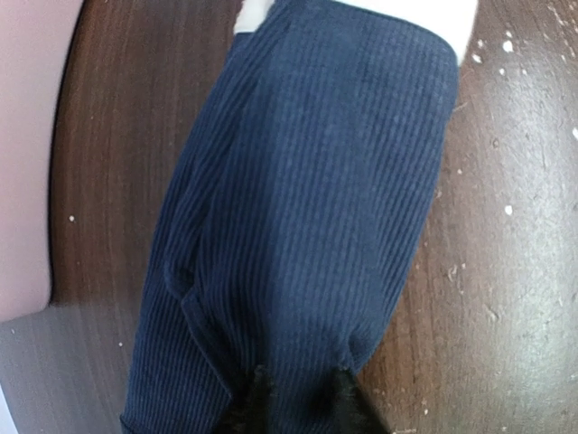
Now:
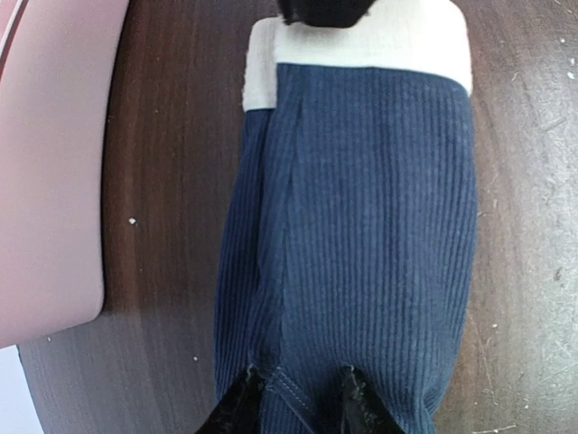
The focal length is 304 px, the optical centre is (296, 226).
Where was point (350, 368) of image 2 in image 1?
moved
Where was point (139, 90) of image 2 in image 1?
[80, 98]
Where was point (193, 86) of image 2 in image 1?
[120, 94]
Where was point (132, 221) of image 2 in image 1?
[71, 218]
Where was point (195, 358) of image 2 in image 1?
[120, 344]
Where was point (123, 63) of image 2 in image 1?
[70, 72]
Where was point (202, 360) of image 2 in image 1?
[126, 345]
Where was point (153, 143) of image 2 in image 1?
[88, 147]
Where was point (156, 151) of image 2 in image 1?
[90, 155]
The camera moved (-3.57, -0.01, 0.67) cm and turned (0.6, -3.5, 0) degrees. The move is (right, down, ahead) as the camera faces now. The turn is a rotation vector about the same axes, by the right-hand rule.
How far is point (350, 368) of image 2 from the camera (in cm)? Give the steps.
Match in image 1: it moved, so can't triangulate
Estimated depth ~ 8.6 cm
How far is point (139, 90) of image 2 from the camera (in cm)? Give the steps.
Match in image 1: (80, 98)
Lens distortion: too large to triangulate
Estimated depth ~ 15.1 cm
